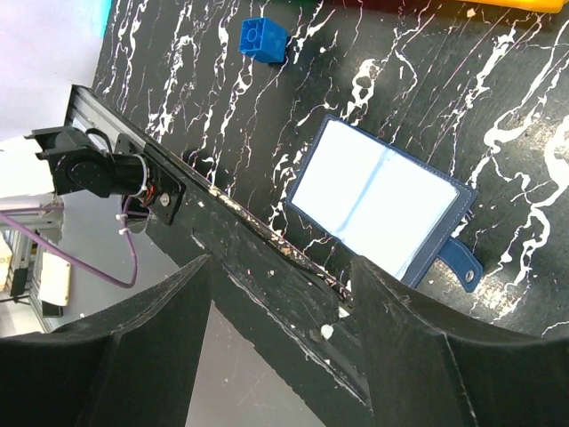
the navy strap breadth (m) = 0.021
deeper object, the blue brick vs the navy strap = blue brick
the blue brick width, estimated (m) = 0.047
